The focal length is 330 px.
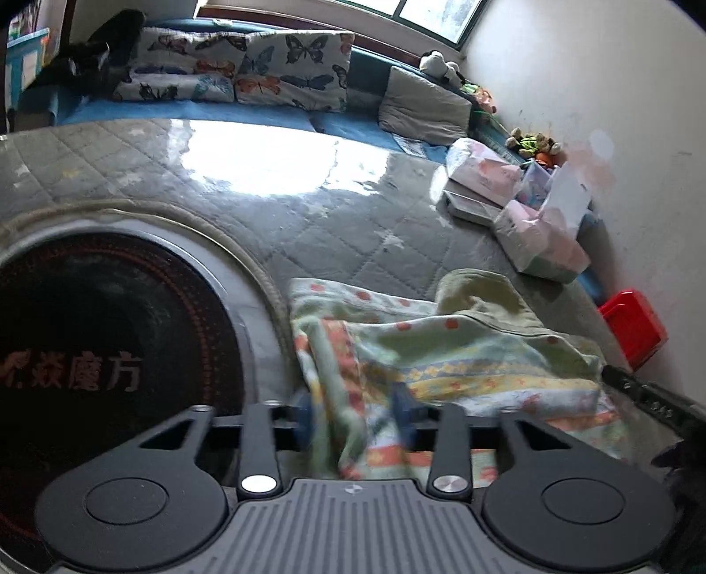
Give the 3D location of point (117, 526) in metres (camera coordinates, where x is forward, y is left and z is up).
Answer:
(0.038, 0.043, -0.039)

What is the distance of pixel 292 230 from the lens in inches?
9.97

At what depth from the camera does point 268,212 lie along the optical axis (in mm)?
258

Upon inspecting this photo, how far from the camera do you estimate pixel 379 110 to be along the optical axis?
5.405ft

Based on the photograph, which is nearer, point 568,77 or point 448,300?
point 448,300

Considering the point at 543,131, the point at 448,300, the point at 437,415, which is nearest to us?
the point at 437,415

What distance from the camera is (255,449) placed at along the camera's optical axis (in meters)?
0.074

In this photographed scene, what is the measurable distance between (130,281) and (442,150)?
1.807 m

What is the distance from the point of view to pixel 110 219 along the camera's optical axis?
0.194m

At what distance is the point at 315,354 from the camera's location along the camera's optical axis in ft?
0.552

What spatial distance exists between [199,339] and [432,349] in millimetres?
139

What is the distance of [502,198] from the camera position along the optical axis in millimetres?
459

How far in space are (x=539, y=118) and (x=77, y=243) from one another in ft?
7.682

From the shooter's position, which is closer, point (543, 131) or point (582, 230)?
point (582, 230)

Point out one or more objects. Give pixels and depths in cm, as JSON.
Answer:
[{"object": "quilted grey tabletop", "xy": [308, 212], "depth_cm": 27.9}, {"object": "pastel patterned garment", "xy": [441, 353], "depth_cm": 19.7}, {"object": "round black panel", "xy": [102, 345], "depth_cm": 14.5}]

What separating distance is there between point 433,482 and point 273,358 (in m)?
0.134

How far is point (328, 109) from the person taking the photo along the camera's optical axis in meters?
1.474

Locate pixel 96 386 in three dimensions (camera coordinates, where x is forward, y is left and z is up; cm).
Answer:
(13.1, 13.9, -4.0)
